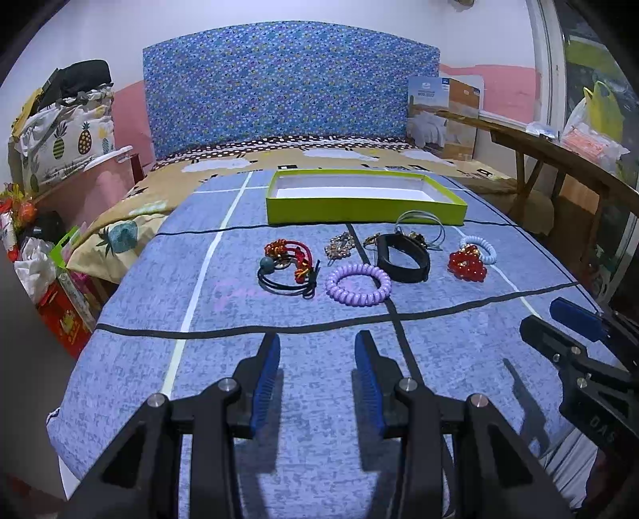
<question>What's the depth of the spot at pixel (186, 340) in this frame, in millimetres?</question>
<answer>approx. 154 millimetres</answer>
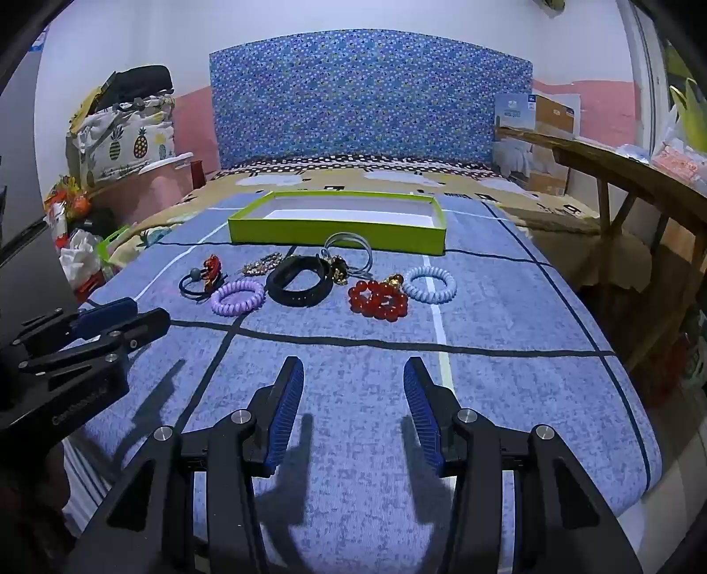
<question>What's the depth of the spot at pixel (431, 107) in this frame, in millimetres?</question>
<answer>approx. 1209 millimetres</answer>
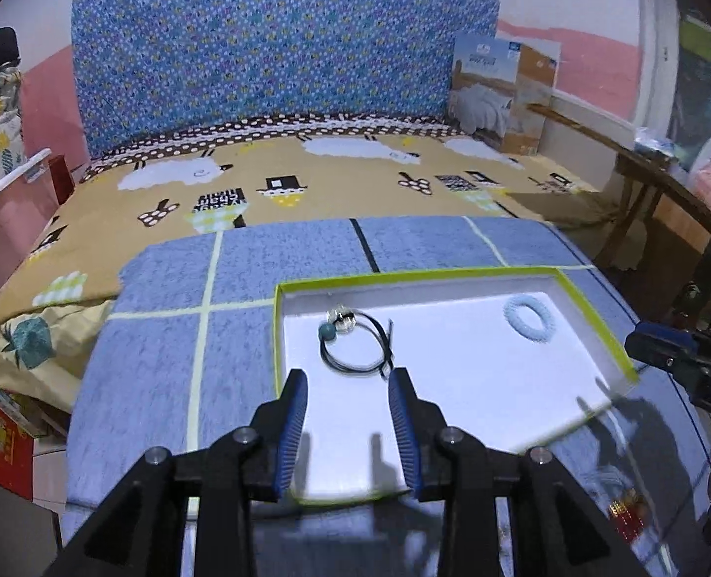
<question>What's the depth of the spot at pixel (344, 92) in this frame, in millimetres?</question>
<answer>approx. 1112 millimetres</answer>
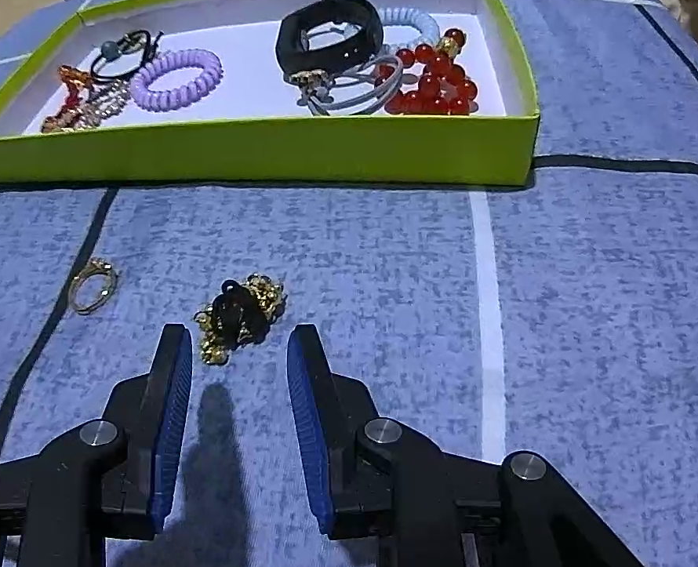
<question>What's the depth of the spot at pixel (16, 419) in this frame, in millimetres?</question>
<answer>approx. 133 millimetres</answer>
